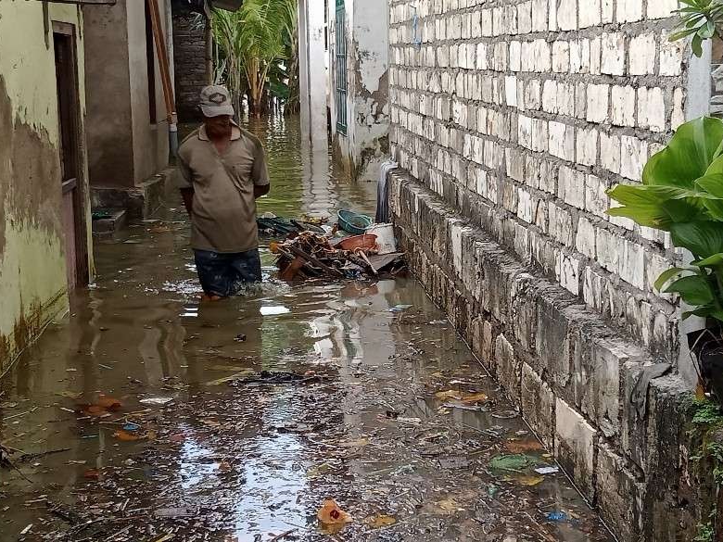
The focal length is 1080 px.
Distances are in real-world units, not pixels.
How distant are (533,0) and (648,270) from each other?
218 centimetres

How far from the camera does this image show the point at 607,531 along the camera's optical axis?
4333 mm

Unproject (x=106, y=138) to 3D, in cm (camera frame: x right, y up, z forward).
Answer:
(-298, 155, 1255)

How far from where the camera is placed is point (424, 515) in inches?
178

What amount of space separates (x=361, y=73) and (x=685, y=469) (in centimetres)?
1240

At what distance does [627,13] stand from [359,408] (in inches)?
104

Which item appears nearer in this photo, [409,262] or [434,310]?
[434,310]

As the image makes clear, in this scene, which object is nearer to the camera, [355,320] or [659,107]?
[659,107]

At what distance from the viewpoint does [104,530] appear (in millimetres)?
4417

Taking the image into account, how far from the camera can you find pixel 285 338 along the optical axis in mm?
7512

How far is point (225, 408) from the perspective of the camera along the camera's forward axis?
236 inches

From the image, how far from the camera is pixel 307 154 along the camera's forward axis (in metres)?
22.5

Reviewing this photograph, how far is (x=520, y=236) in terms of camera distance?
6.17 meters

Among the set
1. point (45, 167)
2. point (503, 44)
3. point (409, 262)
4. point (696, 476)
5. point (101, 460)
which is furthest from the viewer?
point (409, 262)

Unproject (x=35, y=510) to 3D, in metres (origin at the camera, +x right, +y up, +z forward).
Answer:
(-1.40, -1.03, 4.61)

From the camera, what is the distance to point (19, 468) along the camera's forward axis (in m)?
5.11

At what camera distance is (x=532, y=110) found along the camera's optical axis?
5.85 metres

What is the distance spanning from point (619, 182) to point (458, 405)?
1.89 metres

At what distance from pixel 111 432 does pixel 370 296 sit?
143 inches

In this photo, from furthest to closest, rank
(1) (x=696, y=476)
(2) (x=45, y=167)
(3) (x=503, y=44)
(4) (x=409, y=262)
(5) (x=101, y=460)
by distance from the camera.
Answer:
(4) (x=409, y=262)
(2) (x=45, y=167)
(3) (x=503, y=44)
(5) (x=101, y=460)
(1) (x=696, y=476)

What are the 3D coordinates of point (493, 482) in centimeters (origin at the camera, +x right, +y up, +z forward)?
(60, -95, 488)

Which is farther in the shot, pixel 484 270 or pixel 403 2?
pixel 403 2

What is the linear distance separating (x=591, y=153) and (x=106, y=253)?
6.99m
